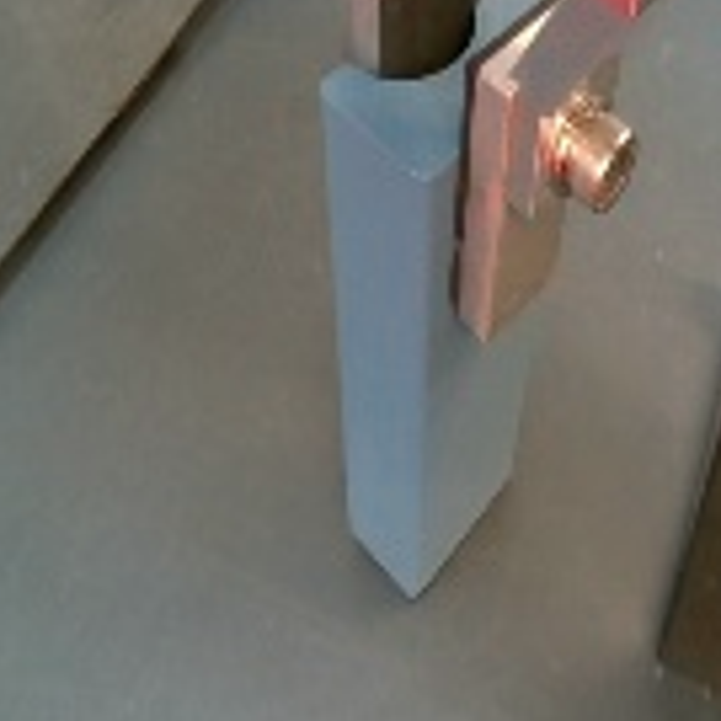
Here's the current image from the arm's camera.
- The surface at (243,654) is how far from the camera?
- ~19.9 centimetres
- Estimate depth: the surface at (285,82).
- ~30.0 centimetres
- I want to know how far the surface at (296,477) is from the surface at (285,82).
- ~12.5 centimetres
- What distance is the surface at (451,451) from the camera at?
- ~18.2 centimetres
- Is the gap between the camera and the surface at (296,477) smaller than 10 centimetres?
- nope
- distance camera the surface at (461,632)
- ~19.4 centimetres
